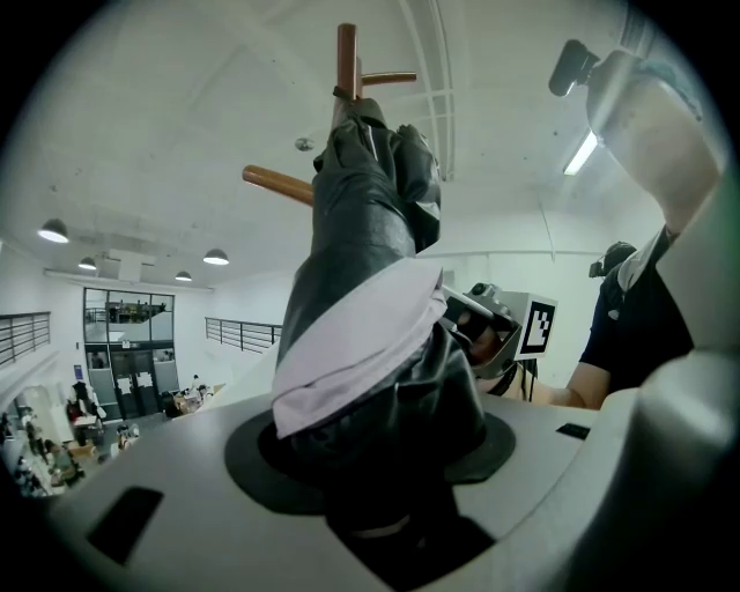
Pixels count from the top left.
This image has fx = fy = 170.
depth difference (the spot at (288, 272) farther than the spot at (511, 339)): 3.81 m.
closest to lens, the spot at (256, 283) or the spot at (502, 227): The spot at (502, 227).
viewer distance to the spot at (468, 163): 2.08 m.
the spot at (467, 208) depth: 2.45 m.
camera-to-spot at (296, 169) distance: 2.32 m.
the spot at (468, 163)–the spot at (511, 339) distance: 3.17 m.
